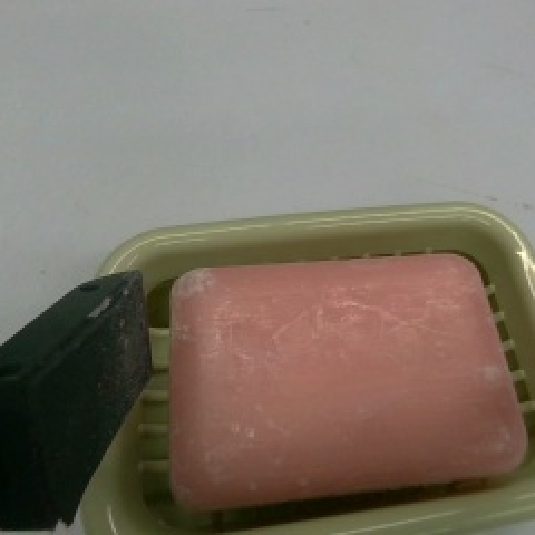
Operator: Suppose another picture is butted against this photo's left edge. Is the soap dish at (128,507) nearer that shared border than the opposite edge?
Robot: yes
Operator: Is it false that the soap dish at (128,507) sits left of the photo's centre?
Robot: no
